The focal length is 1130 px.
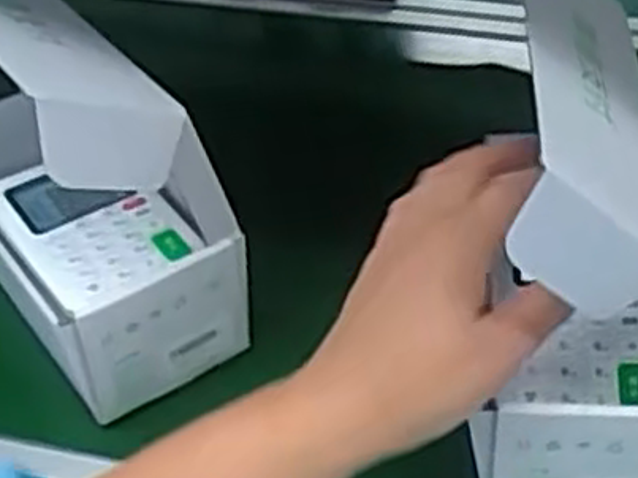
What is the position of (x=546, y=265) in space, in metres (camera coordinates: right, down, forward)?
(0.081, 0.009, 0.398)

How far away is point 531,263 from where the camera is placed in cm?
39.8

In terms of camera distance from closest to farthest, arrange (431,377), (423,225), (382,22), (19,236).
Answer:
(431,377) < (423,225) < (19,236) < (382,22)

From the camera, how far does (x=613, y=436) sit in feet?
1.494

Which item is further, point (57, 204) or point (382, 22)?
point (382, 22)

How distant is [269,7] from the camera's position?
2.936ft

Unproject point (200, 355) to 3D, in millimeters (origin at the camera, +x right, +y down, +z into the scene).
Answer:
(-60, 59, 586)

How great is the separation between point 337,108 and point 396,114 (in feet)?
0.150

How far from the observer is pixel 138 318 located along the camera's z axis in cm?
54.7

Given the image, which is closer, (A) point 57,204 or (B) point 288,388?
(B) point 288,388

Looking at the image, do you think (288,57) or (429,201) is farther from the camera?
(288,57)

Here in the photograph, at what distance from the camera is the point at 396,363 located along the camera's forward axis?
428 millimetres

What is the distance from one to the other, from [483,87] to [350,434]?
1.321 ft

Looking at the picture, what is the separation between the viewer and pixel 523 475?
480mm

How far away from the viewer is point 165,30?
35.96 inches

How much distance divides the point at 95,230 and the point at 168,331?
0.232 ft

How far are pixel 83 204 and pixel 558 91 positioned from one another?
0.281m

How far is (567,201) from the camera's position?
381 millimetres

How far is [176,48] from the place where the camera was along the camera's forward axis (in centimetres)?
89.3

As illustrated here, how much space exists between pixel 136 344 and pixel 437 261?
17.6cm

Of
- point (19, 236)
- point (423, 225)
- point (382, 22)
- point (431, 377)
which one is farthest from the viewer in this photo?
point (382, 22)

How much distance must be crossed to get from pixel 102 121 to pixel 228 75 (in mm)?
385

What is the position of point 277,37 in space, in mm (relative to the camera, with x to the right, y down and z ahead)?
(-32, -157, 875)
